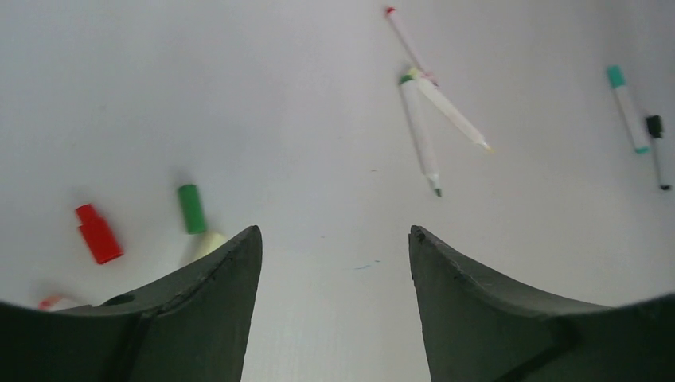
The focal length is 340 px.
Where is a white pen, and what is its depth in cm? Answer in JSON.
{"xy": [408, 87], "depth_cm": 30.4}
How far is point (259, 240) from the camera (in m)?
0.14
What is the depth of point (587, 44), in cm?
45.2
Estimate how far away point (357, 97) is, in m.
0.29
